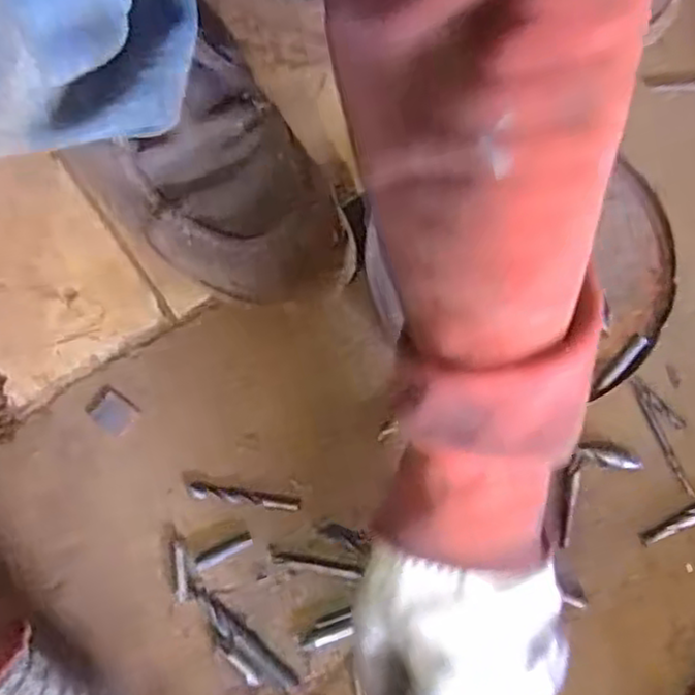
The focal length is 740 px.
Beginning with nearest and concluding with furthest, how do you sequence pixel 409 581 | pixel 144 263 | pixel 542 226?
pixel 542 226 < pixel 409 581 < pixel 144 263

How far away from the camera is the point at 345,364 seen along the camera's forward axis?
48.5cm

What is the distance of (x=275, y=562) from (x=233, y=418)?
9.4 centimetres

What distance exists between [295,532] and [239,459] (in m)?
0.059

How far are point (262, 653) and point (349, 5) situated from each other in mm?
354

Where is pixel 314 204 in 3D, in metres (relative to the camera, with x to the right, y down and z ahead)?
(-0.017, -0.086, 0.462)

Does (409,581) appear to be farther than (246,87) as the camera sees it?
No

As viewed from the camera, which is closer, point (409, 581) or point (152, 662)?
point (409, 581)

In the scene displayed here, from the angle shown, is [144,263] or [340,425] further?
[144,263]

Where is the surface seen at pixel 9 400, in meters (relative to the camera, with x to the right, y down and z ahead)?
(-0.208, 0.035, 0.511)

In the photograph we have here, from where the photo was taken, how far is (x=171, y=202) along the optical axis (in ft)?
1.558

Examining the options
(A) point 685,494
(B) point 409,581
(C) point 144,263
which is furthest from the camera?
(C) point 144,263

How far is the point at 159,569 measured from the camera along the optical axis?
46.9cm

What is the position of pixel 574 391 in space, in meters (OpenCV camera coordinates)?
(0.100, 0.020, 0.312)

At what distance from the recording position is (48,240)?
540 millimetres

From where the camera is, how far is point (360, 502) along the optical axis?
460 millimetres

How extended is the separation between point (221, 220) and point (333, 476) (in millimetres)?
169

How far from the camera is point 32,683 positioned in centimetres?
38.1

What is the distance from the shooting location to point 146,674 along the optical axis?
1.485 ft

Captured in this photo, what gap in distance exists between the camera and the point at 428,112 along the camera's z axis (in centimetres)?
27.2

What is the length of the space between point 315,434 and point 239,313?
9.4cm

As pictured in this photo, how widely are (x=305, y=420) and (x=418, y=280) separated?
0.661 ft

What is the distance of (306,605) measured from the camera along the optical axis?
454 mm
